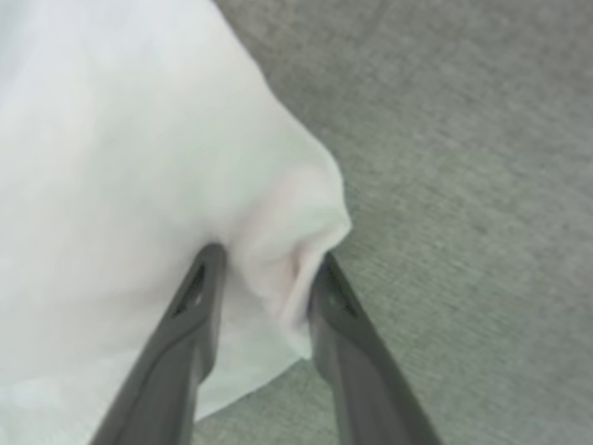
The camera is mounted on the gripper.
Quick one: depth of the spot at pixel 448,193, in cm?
The depth is 8.8 cm.
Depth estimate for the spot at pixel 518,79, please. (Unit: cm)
The spot at pixel 518,79 sits about 8.1 cm away.
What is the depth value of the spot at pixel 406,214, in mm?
That's 89 mm.
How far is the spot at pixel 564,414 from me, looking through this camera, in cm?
That's 11.6 cm.
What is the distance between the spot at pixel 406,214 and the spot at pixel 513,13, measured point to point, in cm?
About 4.1 cm apart.
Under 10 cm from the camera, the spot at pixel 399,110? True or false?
true
